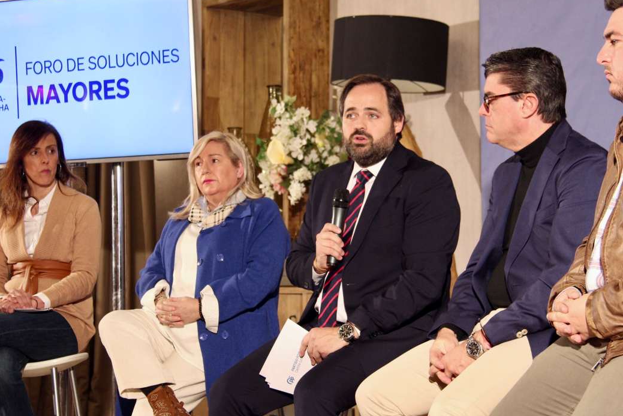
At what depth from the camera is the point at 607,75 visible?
78.1 inches

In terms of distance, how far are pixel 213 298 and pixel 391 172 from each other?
83 cm

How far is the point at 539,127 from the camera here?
245 centimetres

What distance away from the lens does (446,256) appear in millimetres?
2749

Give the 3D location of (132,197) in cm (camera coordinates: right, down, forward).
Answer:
(-108, -6, 520)

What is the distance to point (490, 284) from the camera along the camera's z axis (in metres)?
2.51

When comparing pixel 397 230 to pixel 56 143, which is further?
pixel 56 143

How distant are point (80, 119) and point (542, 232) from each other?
2445mm

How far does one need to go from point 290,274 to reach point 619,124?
4.48ft

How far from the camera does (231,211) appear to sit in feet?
11.0

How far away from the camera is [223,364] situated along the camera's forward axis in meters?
3.15

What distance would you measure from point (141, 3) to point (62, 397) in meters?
1.78

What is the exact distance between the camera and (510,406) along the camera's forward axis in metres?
2.03

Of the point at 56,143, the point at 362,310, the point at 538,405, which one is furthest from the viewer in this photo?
the point at 56,143

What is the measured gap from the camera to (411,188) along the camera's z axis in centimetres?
282

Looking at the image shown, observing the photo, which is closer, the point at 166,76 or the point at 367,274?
the point at 367,274

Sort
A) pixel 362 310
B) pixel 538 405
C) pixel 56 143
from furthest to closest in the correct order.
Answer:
pixel 56 143 → pixel 362 310 → pixel 538 405

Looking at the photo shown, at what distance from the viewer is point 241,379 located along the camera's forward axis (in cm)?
283

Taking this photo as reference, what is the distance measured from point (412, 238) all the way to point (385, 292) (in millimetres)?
200

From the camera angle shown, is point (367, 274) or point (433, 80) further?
point (433, 80)

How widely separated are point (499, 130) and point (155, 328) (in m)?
1.52

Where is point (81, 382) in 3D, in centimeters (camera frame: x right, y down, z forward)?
(-135, 102, 509)

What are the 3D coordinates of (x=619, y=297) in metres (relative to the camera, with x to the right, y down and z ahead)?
(0.63, 0.18, 1.78)
